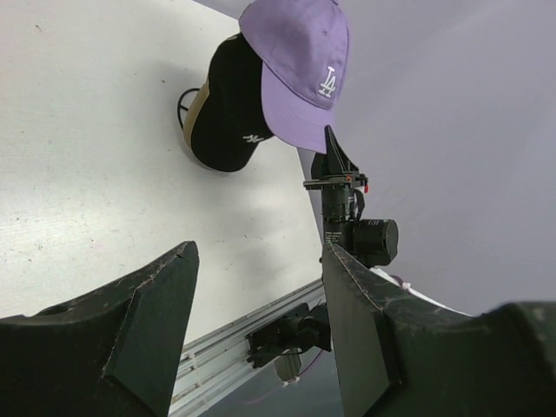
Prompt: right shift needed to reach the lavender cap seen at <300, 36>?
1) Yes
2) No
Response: 1)

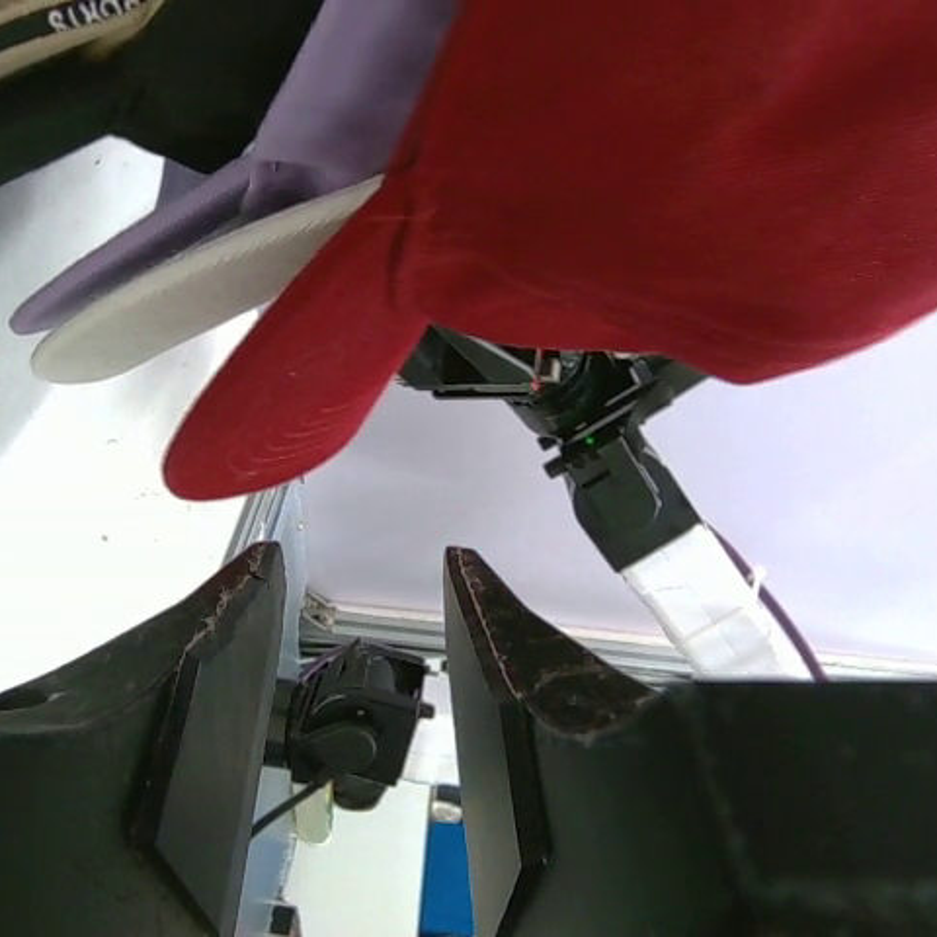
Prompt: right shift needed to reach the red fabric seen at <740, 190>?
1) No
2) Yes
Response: 2)

